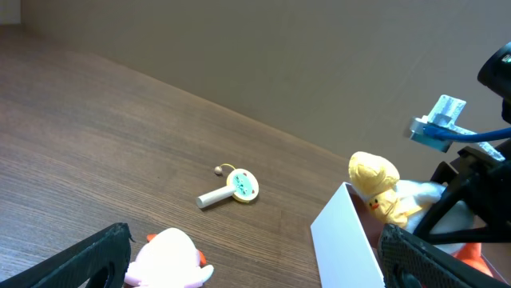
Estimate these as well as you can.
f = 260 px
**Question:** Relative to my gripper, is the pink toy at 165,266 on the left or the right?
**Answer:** left

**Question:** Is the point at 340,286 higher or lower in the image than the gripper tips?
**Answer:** lower

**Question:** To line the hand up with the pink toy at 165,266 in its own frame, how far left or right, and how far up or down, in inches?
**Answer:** left by 2.9 in / down by 4.2 in

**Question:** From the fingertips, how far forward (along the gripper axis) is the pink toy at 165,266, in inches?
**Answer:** around 2.8 in

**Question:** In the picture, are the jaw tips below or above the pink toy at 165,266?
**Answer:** above

